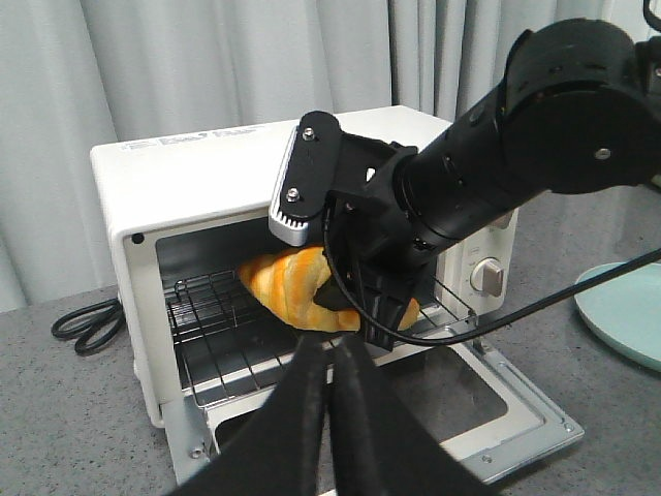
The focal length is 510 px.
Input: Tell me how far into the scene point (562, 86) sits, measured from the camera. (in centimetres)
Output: 19
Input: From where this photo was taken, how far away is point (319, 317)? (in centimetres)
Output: 39
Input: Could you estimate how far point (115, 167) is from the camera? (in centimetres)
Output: 43
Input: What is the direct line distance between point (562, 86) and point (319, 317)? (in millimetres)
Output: 255
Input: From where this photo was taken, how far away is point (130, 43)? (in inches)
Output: 23
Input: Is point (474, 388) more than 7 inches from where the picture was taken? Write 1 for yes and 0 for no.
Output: 1
